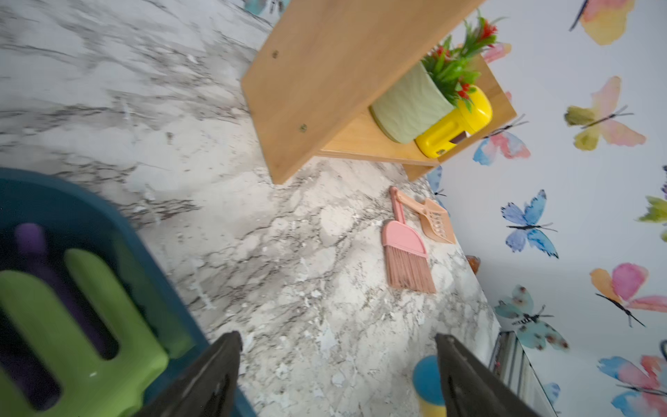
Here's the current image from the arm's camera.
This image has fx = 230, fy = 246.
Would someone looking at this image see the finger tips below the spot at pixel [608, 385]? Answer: No.
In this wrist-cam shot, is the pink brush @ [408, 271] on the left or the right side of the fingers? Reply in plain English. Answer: The side of the gripper that the pink brush is on is the right.
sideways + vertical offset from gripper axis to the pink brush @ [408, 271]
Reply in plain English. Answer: The in-plane displacement from the gripper axis to the pink brush @ [408, 271] amounts to 11.8 cm to the right and 16.6 cm down.
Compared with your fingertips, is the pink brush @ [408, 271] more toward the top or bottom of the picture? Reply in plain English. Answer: The pink brush @ [408, 271] is closer to the top edge than the fingertips.
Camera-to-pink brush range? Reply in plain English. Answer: The pink brush is at a depth of 38.4 cm.
